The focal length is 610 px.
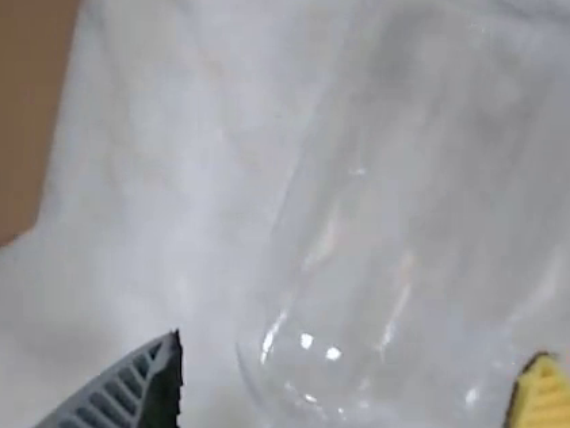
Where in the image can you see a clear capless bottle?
(405,202)

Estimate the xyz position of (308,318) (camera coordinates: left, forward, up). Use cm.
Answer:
(-0.6, 16.6, -2.9)

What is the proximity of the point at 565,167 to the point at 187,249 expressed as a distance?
9.6cm

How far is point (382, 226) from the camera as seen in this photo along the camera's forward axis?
0.16 meters

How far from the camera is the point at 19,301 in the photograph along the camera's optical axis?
167 millimetres

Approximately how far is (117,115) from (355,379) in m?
0.10

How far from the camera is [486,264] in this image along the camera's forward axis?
16.1 cm

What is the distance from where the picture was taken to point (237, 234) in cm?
16.2

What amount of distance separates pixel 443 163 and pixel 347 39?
0.124ft

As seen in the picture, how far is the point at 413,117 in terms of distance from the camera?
15.4cm

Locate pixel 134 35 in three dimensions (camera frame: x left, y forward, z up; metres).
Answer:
(0.037, 0.153, 0.044)

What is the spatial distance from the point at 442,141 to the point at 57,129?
97mm

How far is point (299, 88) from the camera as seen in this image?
154 mm

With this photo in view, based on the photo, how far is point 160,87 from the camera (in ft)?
0.51

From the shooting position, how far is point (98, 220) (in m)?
0.16
